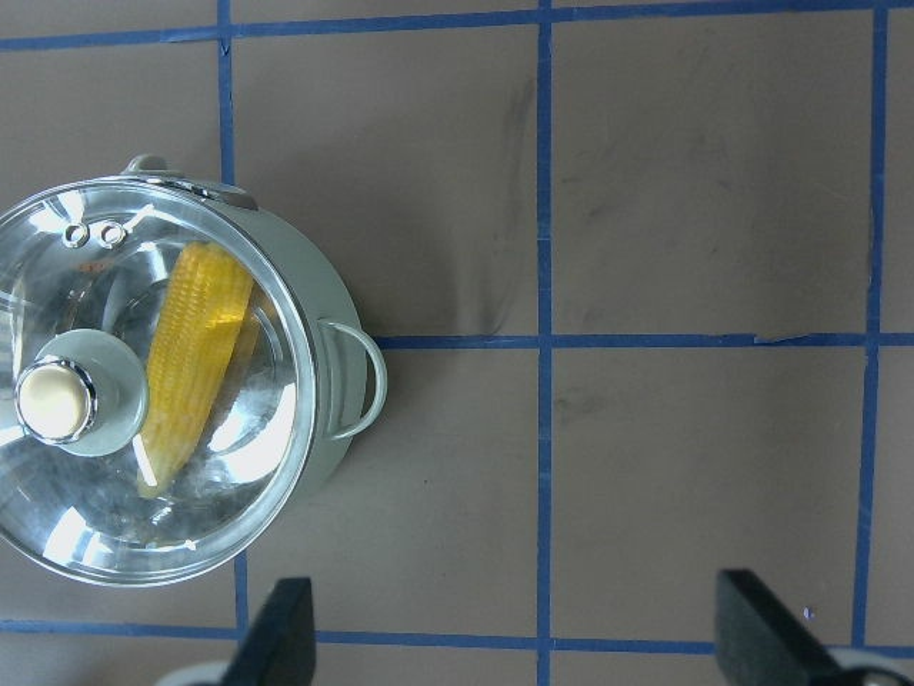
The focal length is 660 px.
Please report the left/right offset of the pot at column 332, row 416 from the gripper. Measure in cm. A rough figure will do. Close to 9 cm to the left.
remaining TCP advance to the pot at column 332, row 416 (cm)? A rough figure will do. Around 24 cm forward.
